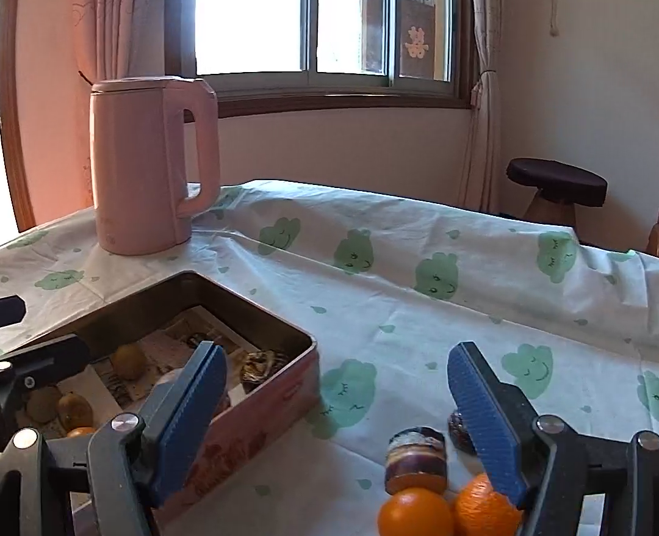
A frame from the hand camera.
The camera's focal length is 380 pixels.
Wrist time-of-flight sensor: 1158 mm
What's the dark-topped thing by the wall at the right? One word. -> Stool
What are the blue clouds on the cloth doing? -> They're green, not blue, and smiling.
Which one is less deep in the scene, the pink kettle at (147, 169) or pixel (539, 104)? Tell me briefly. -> It looks like the pink kettle at (147, 169) is nearer.
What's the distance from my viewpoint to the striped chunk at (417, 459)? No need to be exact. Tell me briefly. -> Looks like 0.17 metres.
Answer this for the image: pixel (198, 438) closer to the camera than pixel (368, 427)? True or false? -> true
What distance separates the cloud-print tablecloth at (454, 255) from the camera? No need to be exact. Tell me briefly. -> Its depth is about 0.36 metres.
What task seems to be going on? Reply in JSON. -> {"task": "moving small items between the table and the open tin"}
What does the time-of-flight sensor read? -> The time-of-flight sensor reads 1158 mm.
